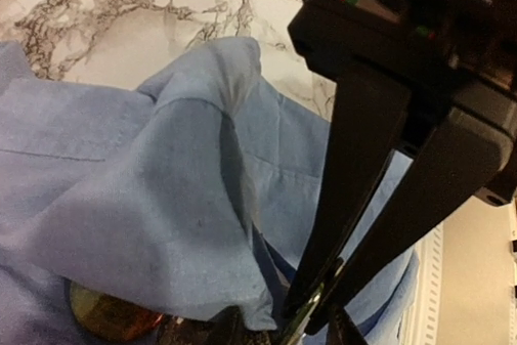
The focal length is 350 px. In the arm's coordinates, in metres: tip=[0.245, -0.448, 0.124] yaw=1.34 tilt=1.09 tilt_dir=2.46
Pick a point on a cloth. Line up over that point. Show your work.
Cloth: pixel (166, 195)
Going straight down, the gripper lands at: (277, 324)
Error right in the picture ≈ -0.038 m
Error up in the picture ≈ 0.032 m
Picture right, in the arm's axes = (cos(yaw), sin(yaw)) = (cos(1.34), sin(1.34)) = (0.229, 0.973)
Picture up, in the arm's axes = (-sin(yaw), cos(yaw)) = (-0.973, 0.229)
Move = error right · picture right + error up · picture up = -0.038 · (0.229, 0.973) + 0.032 · (-0.973, 0.229) = (-0.040, -0.030) m
Target = tip + move = (0.245, -0.448) + (-0.040, -0.030) = (0.205, -0.478) m
Length of the move = √((-0.040)² + (-0.030)²) = 0.050 m
Lined up before the move (within 0.02 m)? 0.050 ≥ 0.02, so no
